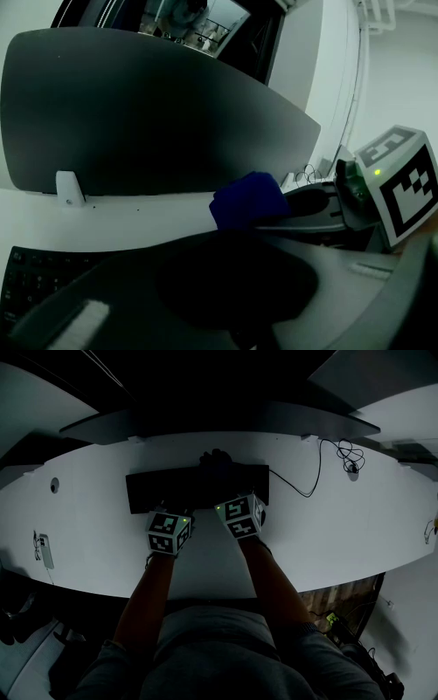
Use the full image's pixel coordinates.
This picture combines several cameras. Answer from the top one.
Measured from the camera, the farther of the cloth at (248, 198) and the spot at (267, 72) is the spot at (267, 72).
The range from the camera to the spot at (224, 107) is 211 millimeters.
The actual distance between the cloth at (248, 198) and the spot at (224, 107) is close to 160 millimeters.
